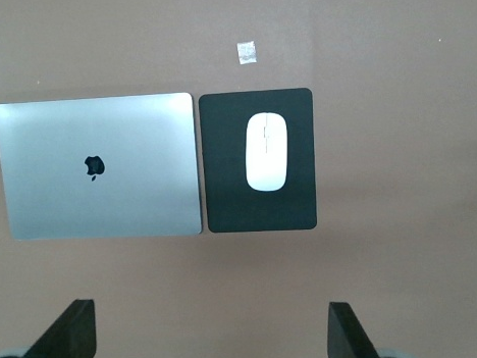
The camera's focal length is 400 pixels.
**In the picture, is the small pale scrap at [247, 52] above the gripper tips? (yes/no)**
Yes

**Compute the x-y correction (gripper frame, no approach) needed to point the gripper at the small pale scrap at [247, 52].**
2.3 cm right, then 18.0 cm up

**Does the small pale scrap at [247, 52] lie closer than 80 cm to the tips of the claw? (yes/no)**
Yes

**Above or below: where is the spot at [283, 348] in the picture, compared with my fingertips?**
Below

